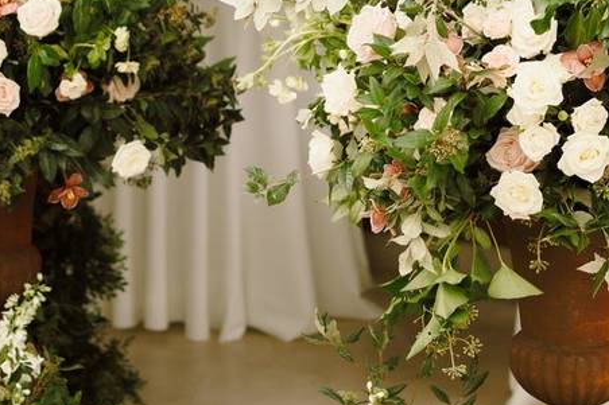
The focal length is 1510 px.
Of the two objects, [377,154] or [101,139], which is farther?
[101,139]

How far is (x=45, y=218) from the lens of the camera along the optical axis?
3593 millimetres

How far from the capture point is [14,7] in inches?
100

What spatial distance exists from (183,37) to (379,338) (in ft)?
2.98

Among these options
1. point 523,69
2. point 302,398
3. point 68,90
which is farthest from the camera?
point 302,398

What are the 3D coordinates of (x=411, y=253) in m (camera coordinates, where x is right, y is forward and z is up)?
(0.14, 1.99, -0.07)

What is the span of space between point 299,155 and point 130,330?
0.77 m

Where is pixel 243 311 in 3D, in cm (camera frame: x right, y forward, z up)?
(-18, 450, -32)

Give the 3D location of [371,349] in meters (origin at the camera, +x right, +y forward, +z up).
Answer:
(0.19, 4.30, -0.42)

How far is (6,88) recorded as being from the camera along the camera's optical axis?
2.56 metres

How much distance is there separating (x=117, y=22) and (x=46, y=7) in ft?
0.50

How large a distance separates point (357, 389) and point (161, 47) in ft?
4.80

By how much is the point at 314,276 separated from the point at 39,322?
1.40 metres

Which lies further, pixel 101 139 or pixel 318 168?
pixel 101 139

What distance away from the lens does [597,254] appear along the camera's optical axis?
212cm

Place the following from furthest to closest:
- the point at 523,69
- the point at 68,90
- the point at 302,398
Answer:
the point at 302,398
the point at 68,90
the point at 523,69

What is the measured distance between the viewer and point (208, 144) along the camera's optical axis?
2933 mm

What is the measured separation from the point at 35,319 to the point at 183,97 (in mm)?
824

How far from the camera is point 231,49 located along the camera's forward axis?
14.0ft

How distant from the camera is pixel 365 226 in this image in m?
5.26

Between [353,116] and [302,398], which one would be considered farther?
[302,398]

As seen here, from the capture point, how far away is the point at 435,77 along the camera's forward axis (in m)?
1.92

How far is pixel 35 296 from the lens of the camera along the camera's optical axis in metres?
2.62
